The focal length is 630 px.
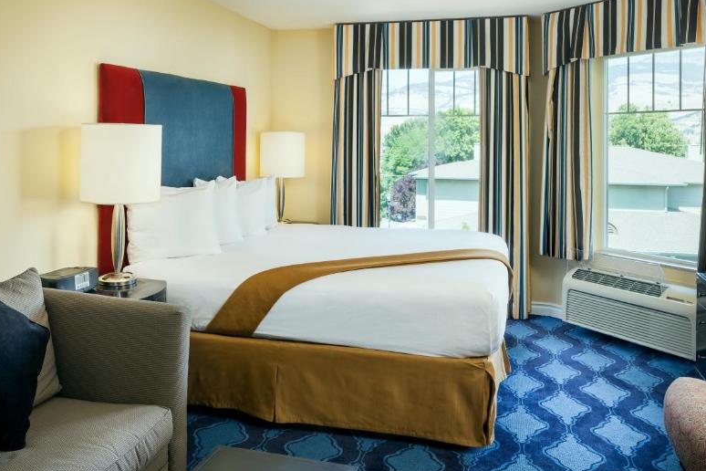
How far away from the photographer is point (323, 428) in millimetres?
3042

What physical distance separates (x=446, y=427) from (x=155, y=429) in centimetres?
137

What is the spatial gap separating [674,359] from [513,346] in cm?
102

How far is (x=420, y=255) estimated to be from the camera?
3.48 metres

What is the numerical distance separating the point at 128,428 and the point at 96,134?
1583 millimetres

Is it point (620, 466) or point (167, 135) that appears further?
point (167, 135)

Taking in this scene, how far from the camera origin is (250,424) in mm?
3061

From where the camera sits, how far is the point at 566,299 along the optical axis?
488 centimetres

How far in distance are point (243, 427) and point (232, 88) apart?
2.76m

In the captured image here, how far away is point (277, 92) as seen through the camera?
19.0ft

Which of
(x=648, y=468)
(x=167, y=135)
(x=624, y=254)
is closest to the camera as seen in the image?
(x=648, y=468)

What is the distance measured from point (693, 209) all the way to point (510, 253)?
1.38 m

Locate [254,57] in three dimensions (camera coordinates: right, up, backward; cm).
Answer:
(-84, 152, -537)

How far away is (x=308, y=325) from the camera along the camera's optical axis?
296 cm

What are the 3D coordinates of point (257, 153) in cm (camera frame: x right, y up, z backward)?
(-83, 71, -548)

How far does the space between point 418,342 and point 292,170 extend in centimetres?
276

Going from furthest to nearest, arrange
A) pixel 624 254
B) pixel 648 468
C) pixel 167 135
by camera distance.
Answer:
pixel 624 254
pixel 167 135
pixel 648 468

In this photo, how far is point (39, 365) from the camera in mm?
1999

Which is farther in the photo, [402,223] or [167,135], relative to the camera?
[402,223]

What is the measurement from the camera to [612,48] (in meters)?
4.64

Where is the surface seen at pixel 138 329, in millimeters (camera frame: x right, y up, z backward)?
(-757, -332, -2201)

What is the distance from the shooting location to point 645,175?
4.75 metres

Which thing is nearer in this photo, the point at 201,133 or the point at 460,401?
the point at 460,401
